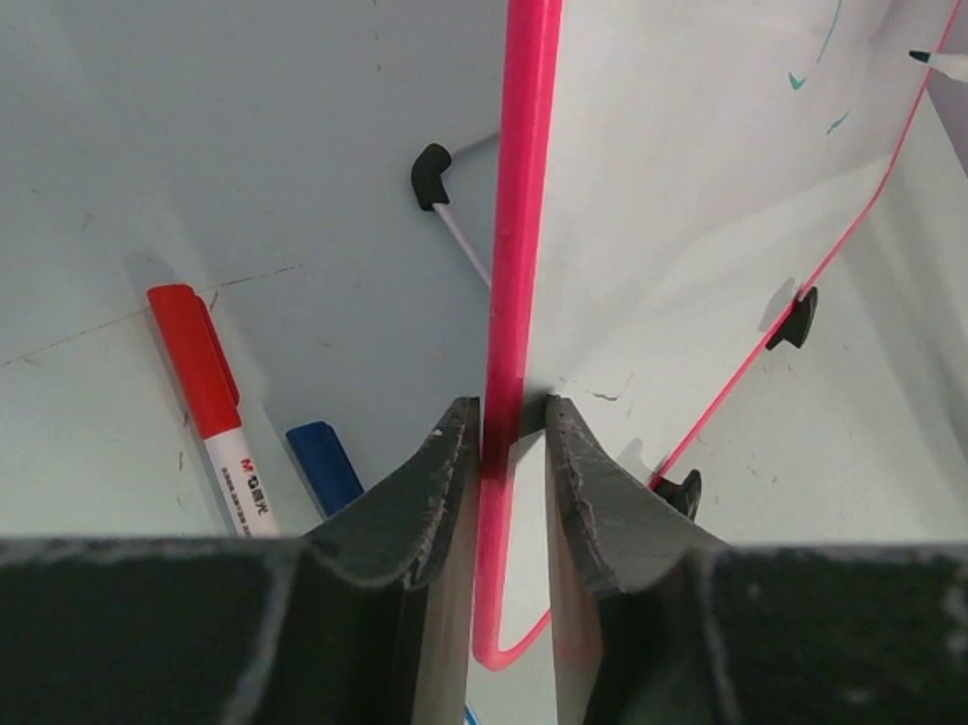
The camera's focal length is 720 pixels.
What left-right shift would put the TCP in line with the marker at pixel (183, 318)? 9.1 centimeters left
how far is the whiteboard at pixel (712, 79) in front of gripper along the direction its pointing Approximately 5.6 centimeters
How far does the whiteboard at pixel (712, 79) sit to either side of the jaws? 4.2 centimeters right
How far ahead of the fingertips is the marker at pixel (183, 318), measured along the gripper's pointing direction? Approximately 4.7 centimeters
